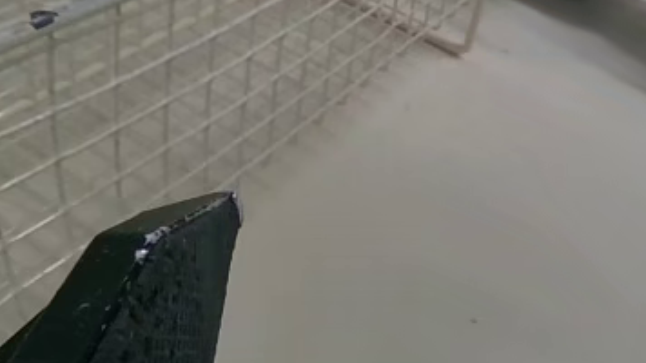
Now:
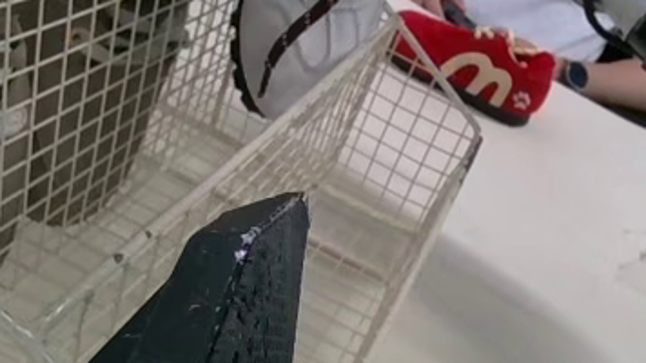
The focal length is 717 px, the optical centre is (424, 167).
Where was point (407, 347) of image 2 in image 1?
[466, 121]
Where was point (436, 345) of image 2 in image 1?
[508, 124]
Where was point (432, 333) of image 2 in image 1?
[506, 110]
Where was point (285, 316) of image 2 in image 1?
on the gripper
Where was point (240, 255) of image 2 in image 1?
on the gripper
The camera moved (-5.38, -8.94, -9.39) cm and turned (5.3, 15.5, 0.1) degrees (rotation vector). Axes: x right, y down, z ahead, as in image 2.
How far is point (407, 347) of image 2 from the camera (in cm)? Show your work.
In image 1: (466, 121)
Lens distortion: small
With the camera's turn undone = (466, 121) rotated by (-5.3, -15.5, -0.1) degrees = (270, 188)
Parallax in y = 188 - 347 = -159 px
Pixels from centre = 188 - 167 = 21 px
Depth = (focal length * move down - pixels from centre * move ahead) / parallax = (717 * (-8.94) - 21 * (-9.39)) / (-159) = (-6409.98 - (-197.19)) / (-159) = -6212.79 / (-159) = 39.1 cm
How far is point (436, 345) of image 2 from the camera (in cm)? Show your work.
In image 1: (508, 124)
Lens distortion: small
With the camera's turn undone = (508, 124) rotated by (-5.3, -15.5, -0.1) degrees = (313, 191)
Parallax in y = 191 - 345 = -154 px
Pixels from centre = 191 - 167 = 24 px
Depth = (focal length * move down - pixels from centre * move ahead) / parallax = (717 * (-8.94) - 24 * (-9.39)) / (-154) = (-6409.98 - (-225.36)) / (-154) = -6184.62 / (-154) = 40.2 cm
